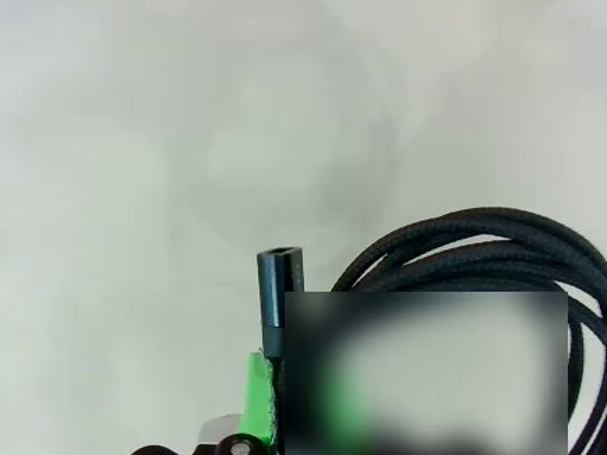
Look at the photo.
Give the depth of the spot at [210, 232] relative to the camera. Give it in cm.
26.6
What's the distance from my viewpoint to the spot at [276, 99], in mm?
260
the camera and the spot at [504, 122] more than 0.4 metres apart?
no
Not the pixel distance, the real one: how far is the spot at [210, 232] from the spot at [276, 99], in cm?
7.9
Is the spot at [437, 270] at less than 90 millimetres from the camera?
no
